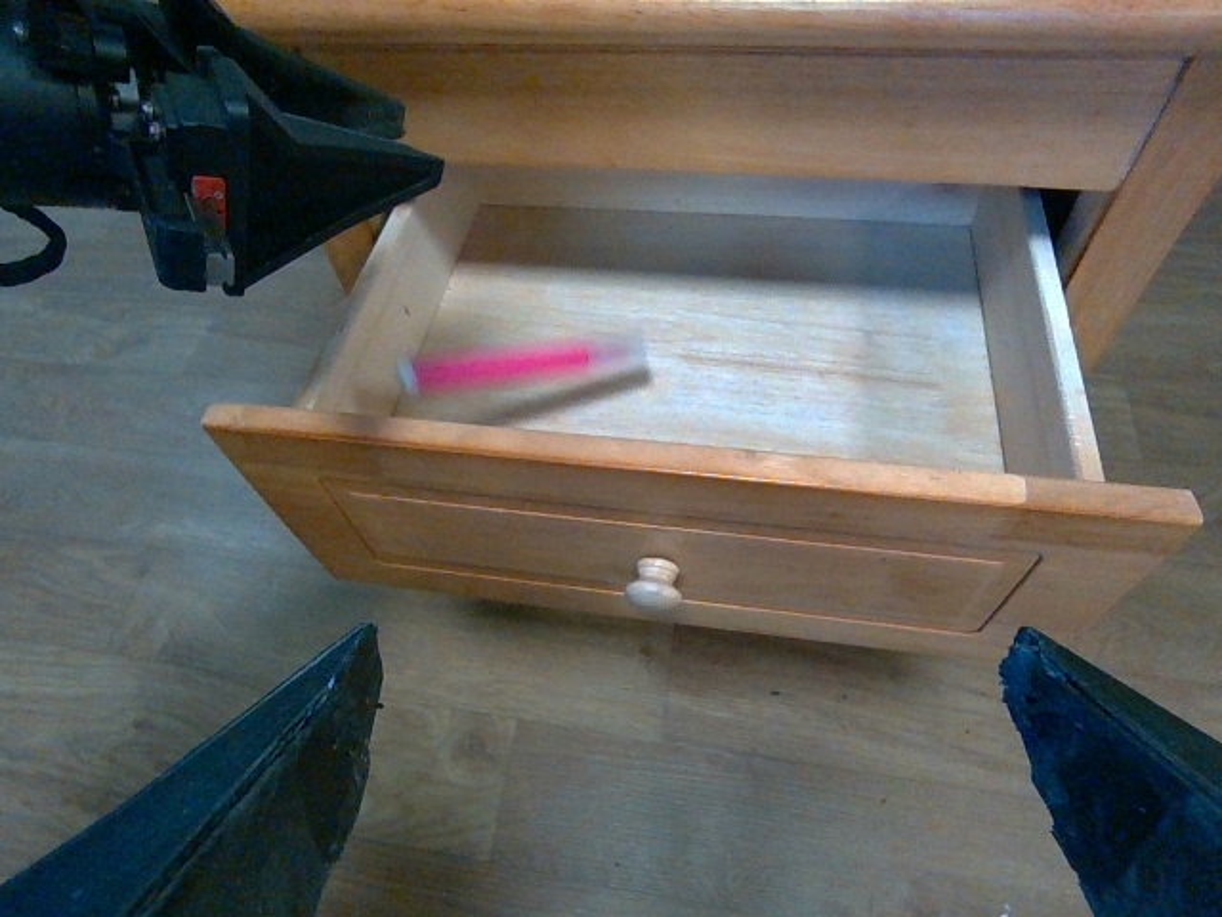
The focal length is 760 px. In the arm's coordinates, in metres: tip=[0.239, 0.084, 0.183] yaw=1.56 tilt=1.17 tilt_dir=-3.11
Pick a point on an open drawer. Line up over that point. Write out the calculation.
Open drawer: at (690, 556)
Spot straight below the gripper: below the image
Offset right in the image ~ 0.007 m
Offset up in the image ~ 0.120 m
Image right, in the arm's axes = (cos(yaw), sin(yaw)) = (cos(1.56), sin(1.56)) = (0.011, 1.000)
Image up, in the arm's axes = (-sin(yaw), cos(yaw)) = (-1.000, 0.011)
Move = offset right * image right + offset up * image up = 0.007 * (0.011, 1.000) + 0.120 * (-1.000, 0.011) = (-0.120, 0.008) m
Goal = tip + move = (0.239, 0.084) + (-0.120, 0.008) = (0.119, 0.092) m
Distance to move = sqrt((-0.120)**2 + 0.008**2) = 0.120 m
Lined up already (within 0.02 m)? 0.120 >= 0.02, so no
